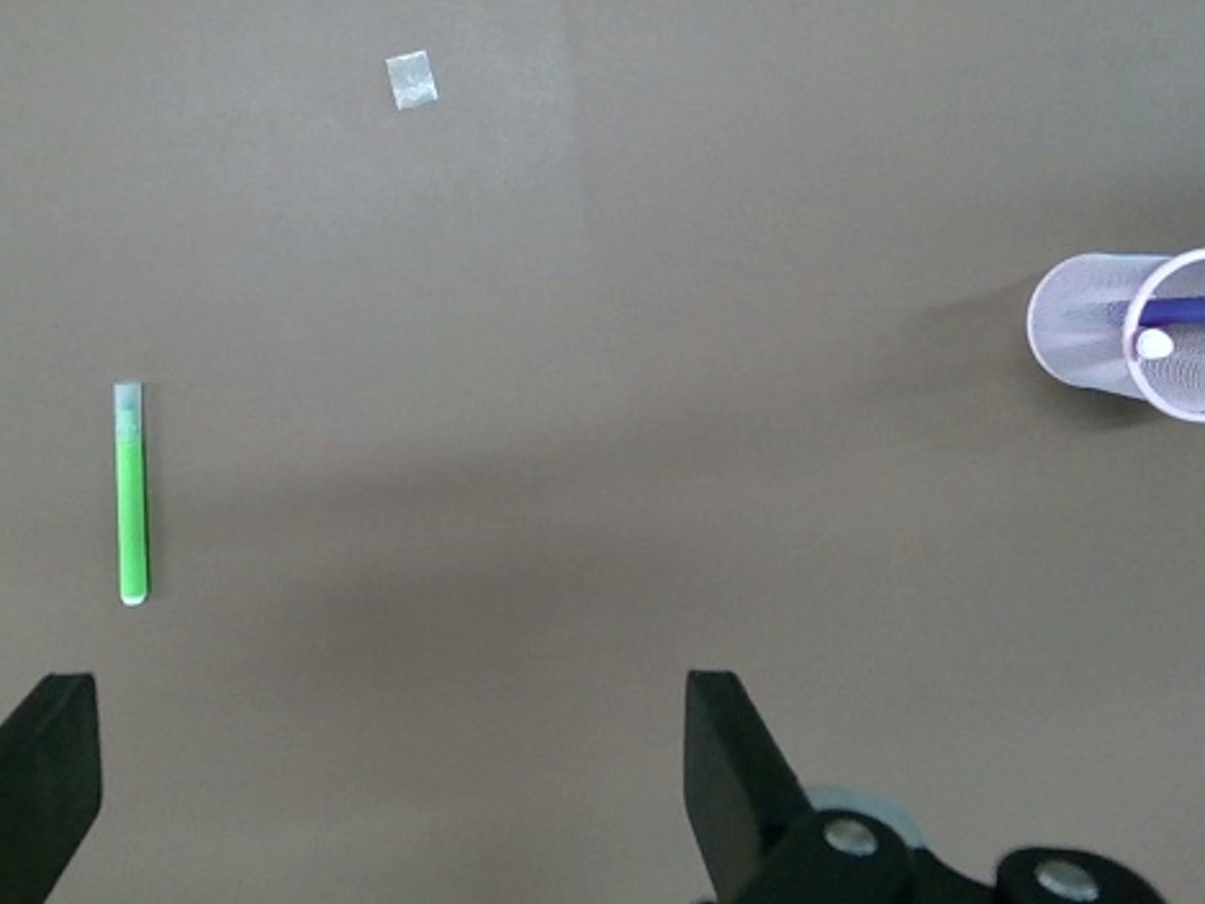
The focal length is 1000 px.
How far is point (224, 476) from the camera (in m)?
0.589
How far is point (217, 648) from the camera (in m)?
0.597
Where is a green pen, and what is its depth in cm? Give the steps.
Location: (134, 496)
Endpoints: (129, 381), (135, 604)
Apparent size = √((135 - 129)² + (604 - 381)²) = 223 px
True size ≈ 13.2 cm
Distance = focal length · true size / apparent size = 1000 · 13.2 / 223 = 59.2 cm
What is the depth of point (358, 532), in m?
0.593
